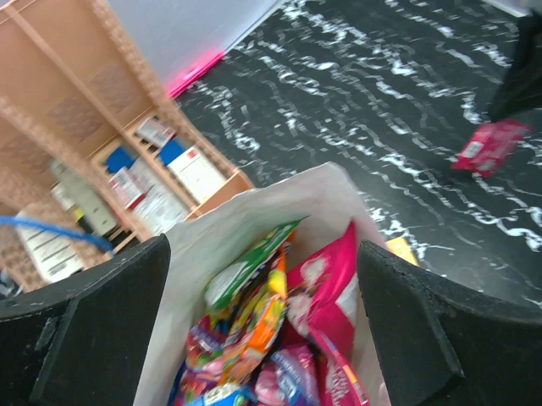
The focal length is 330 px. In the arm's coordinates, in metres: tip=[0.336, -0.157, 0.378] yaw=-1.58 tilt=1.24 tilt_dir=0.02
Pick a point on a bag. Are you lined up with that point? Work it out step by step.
Bag: at (207, 243)
Spot straight below the gripper: (276, 293)
Error right in the image ≈ -0.070 m
Error up in the image ≈ 0.051 m
Image right, in the arm's axes = (cos(yaw), sin(yaw)) = (cos(-1.58), sin(-1.58)) = (-0.009, -1.000)
Image up, in the arm's axes = (-sin(yaw), cos(yaw)) = (1.000, -0.009)
Move = error right × image right + error up × image up = -0.070 × (-0.009, -1.000) + 0.051 × (1.000, -0.009) = (0.052, 0.070) m
Goal = tip + move = (0.336, -0.157) + (0.052, 0.070) = (0.388, -0.087) m
Length of the move = √(0.052² + 0.070²) = 0.087 m
Lined up (within 0.02 m)? 0.087 ≥ 0.02, so no
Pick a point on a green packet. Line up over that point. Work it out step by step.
Green packet: at (223, 288)
Spot straight below the gripper: (276, 293)
Error right in the image ≈ -0.056 m
Error up in the image ≈ 0.008 m
Image right, in the arm's axes = (cos(yaw), sin(yaw)) = (cos(-1.58), sin(-1.58)) = (-0.009, -1.000)
Image up, in the arm's axes = (-sin(yaw), cos(yaw)) = (1.000, -0.009)
Move = error right × image right + error up × image up = -0.056 × (-0.009, -1.000) + 0.008 × (1.000, -0.009) = (0.009, 0.056) m
Goal = tip + move = (0.336, -0.157) + (0.009, 0.056) = (0.345, -0.101) m
Length of the move = √(0.009² + 0.056²) = 0.057 m
Lined up already (within 0.02 m)? 0.057 ≥ 0.02, so no
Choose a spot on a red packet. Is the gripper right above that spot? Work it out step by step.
Red packet: at (494, 139)
Spot straight below the gripper: (276, 293)
Error right in the image ≈ 0.293 m
Error up in the image ≈ 0.211 m
Image right, in the arm's axes = (cos(yaw), sin(yaw)) = (cos(-1.58), sin(-1.58)) = (-0.009, -1.000)
Image up, in the arm's axes = (-sin(yaw), cos(yaw)) = (1.000, -0.009)
Move = error right × image right + error up × image up = 0.293 × (-0.009, -1.000) + 0.211 × (1.000, -0.009) = (0.208, -0.295) m
Goal = tip + move = (0.336, -0.157) + (0.208, -0.295) = (0.544, -0.452) m
Length of the move = √(0.208² + (-0.295)²) = 0.361 m
Lined up (within 0.02 m)? 0.361 ≥ 0.02, so no
